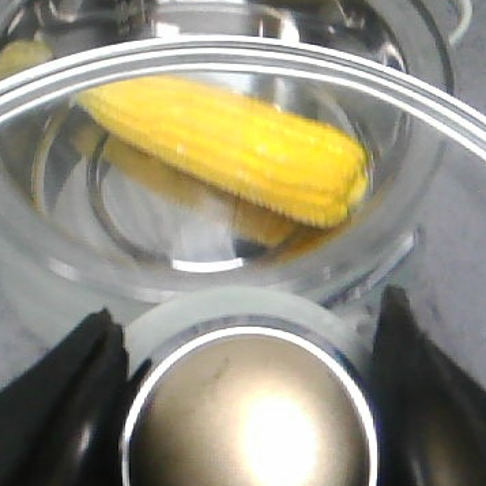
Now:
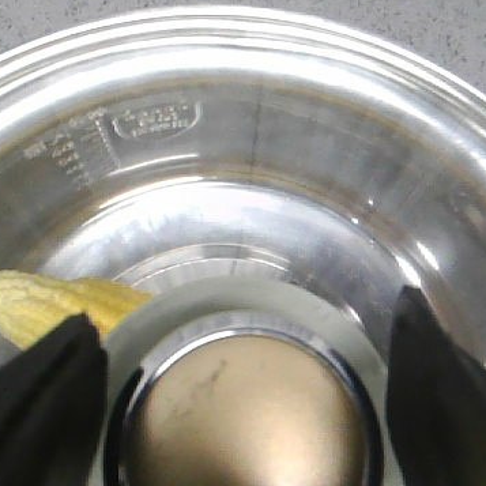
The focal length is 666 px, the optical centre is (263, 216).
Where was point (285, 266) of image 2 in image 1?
[248, 90]
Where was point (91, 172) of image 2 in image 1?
[131, 4]
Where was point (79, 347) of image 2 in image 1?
on the gripper
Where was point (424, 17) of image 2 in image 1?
hidden
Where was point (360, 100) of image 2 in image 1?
out of view
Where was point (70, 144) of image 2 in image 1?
out of view
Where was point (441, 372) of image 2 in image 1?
on the gripper
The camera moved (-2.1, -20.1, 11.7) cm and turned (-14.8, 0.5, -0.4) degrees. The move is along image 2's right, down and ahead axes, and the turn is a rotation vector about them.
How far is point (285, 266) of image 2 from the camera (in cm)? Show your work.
In image 1: (248, 90)
Lens distortion: small
Without the rotation = (248, 90) rotated by (14.8, -0.5, 0.4) degrees = (242, -102)
Disparity in y = -102 - 266 = -368 px
Pixels from centre = -102 - 216 = -318 px
Depth = (focal length · move down - pixels from centre · move ahead) / disparity = (666 · (-20.1) - (-318) · 11.7) / (-368) = (-13386.6 - (-3720.6)) / (-368) = -9666 / (-368) = 26.3 cm
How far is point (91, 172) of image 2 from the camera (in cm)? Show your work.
In image 1: (131, 4)
Lens distortion: small
Without the rotation = (131, 4) rotated by (14.8, -0.5, 0.4) degrees = (110, -209)
Disparity in y = -209 - 172 = -381 px
Pixels from centre = -209 - 216 = -425 px
Depth = (focal length · move down - pixels from centre · move ahead) / disparity = (666 · (-20.1) - (-425) · 11.7) / (-381) = (-13386.6 - (-4972.5)) / (-381) = -8414.1 / (-381) = 22.1 cm
